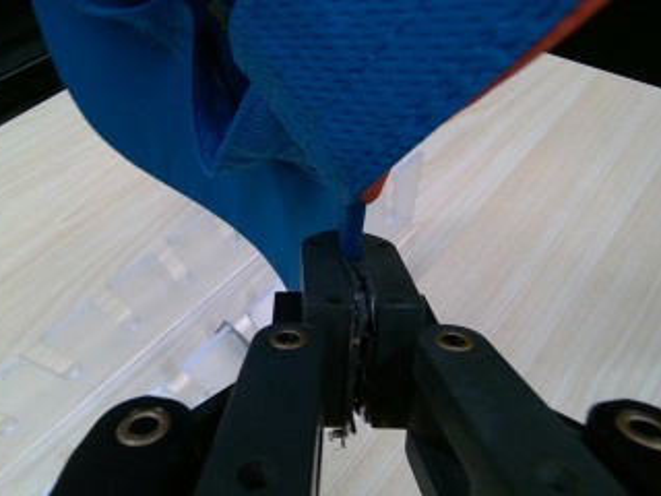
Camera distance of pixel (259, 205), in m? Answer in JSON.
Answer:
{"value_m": 0.180}
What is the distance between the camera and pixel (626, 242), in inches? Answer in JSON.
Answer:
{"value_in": 11.9}
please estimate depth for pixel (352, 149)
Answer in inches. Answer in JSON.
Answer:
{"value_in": 3.1}
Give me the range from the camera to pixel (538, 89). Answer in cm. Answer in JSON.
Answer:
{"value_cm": 40.4}
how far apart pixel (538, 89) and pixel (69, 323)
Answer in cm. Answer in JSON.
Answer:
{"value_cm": 40.6}
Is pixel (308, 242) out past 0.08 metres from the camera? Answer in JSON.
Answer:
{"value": true}
